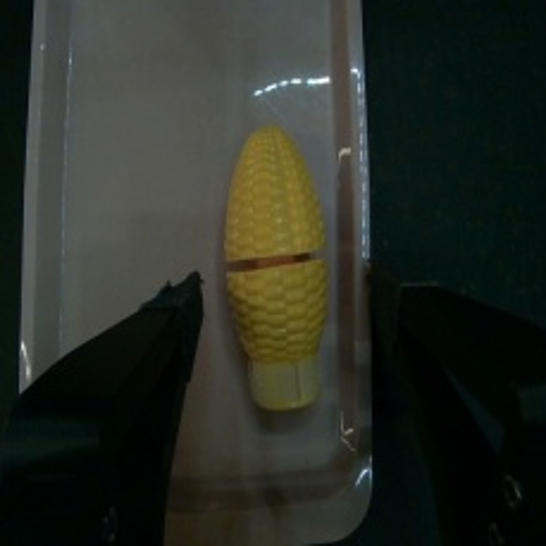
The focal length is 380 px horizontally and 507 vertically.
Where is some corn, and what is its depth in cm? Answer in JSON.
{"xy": [275, 232], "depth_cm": 13.2}
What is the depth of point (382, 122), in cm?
16.2
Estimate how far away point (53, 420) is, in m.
0.071
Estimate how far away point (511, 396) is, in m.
0.073
